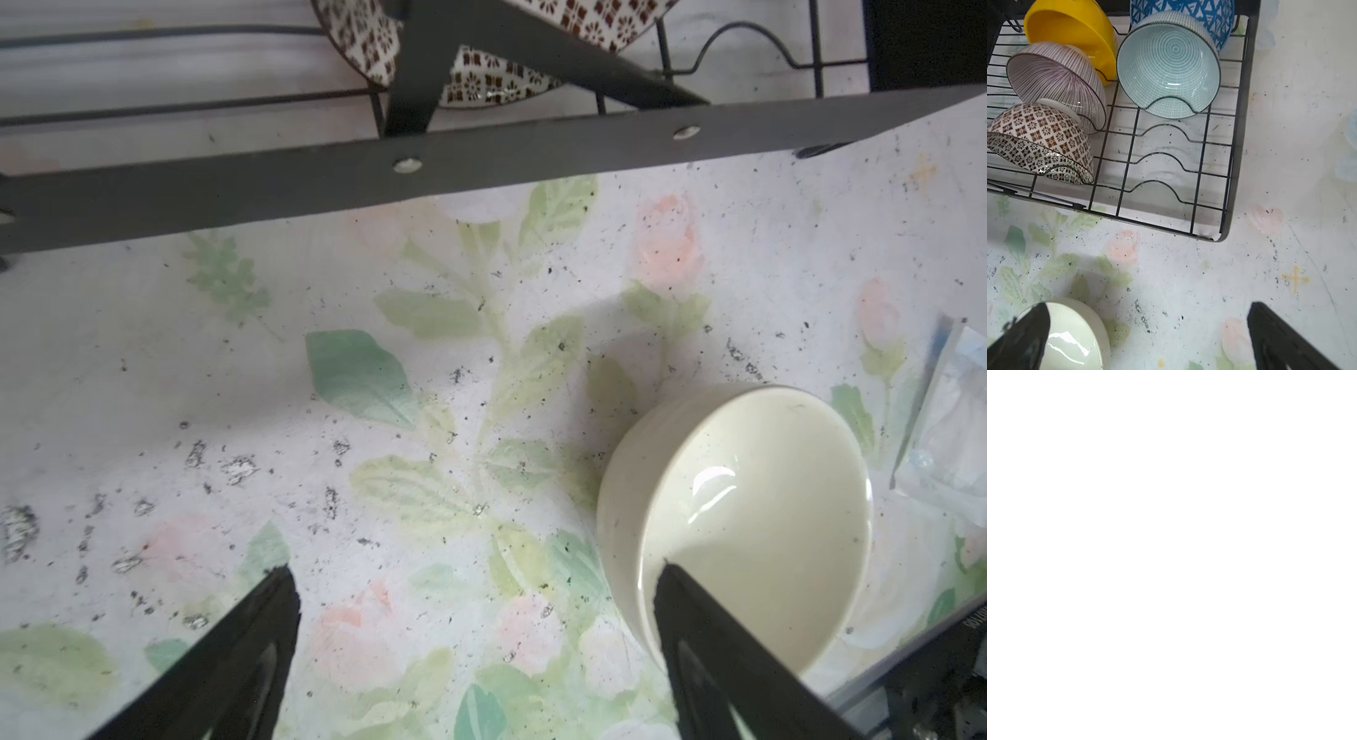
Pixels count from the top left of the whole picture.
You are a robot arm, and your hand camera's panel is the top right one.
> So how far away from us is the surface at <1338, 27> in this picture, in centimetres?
The depth is 30 cm.
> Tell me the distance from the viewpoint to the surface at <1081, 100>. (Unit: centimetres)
29 cm or so.
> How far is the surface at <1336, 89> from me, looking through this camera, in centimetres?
I'd say 28 cm.
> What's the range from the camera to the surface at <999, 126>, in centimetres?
Somewhere near 17 cm.
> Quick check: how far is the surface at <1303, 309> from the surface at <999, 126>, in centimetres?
The distance is about 34 cm.
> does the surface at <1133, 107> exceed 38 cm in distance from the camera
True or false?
false
